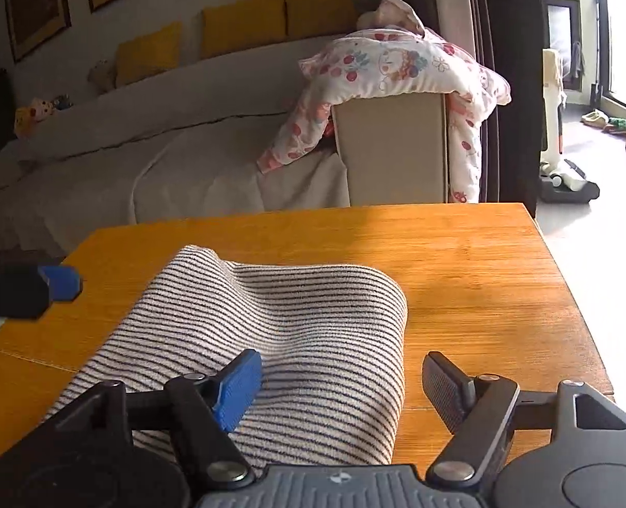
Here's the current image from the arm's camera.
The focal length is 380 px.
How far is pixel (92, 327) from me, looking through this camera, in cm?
32.4 centimeters
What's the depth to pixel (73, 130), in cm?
176.8 centimeters
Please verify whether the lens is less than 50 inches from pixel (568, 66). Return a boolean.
false
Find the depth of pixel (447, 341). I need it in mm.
244 millimeters
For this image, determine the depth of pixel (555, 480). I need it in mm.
46 millimeters
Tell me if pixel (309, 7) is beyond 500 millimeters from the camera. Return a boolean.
true
